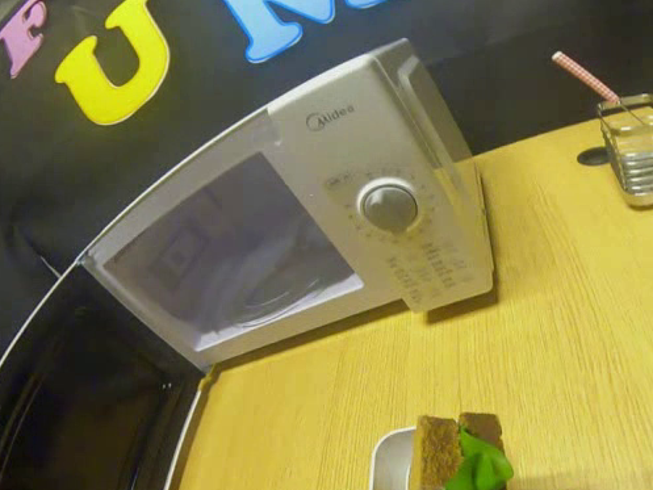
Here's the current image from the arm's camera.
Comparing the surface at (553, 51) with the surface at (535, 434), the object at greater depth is the surface at (553, 51).
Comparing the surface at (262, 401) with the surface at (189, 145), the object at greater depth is the surface at (189, 145).
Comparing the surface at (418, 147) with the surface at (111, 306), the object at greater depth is the surface at (111, 306).
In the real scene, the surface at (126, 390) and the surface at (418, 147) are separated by 60.8 centimeters, point to point.
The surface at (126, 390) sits 61.8 centimeters from the camera.
